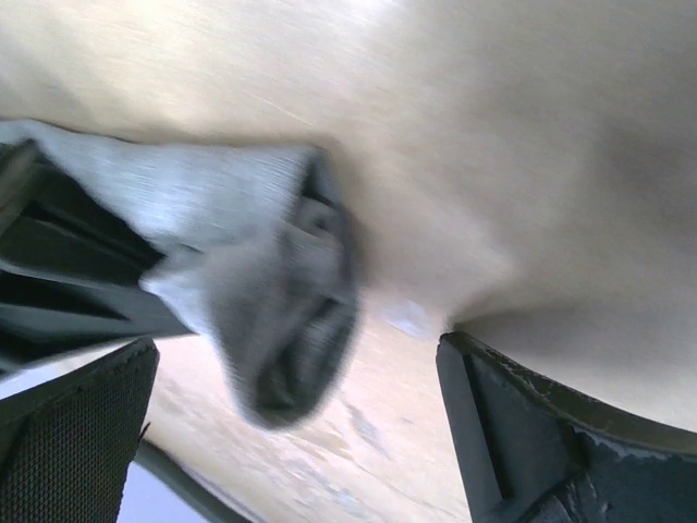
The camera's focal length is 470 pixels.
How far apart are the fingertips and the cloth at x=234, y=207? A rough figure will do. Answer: 5 cm.
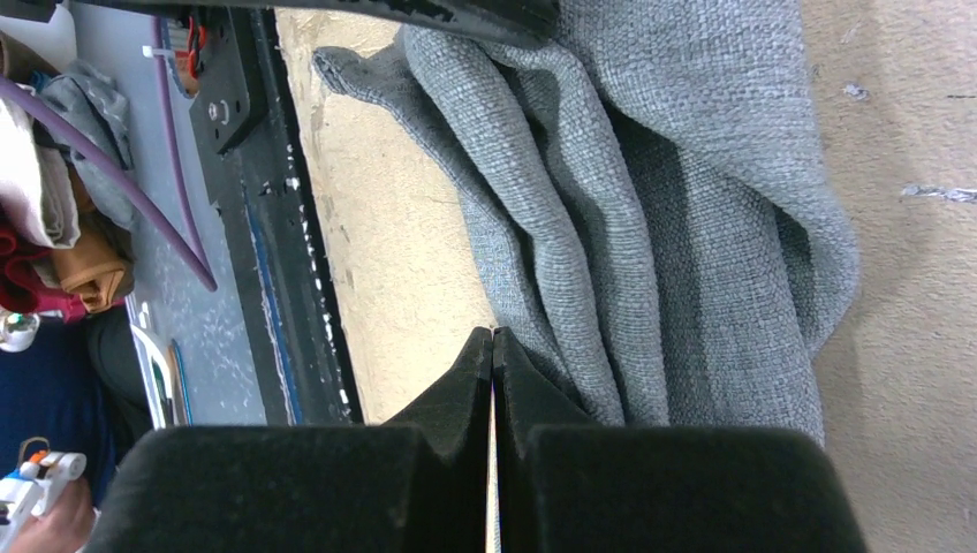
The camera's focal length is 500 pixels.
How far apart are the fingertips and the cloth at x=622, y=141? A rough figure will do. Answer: 7 cm.
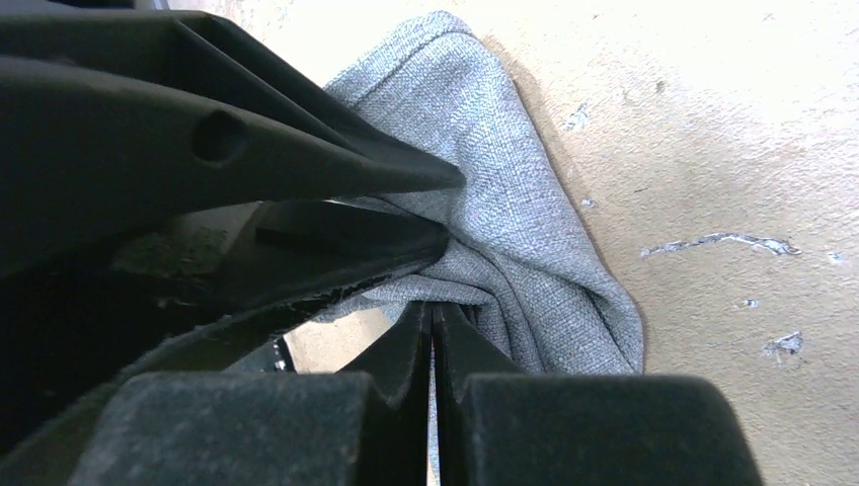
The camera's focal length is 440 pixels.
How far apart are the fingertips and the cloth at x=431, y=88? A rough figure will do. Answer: 7 cm.
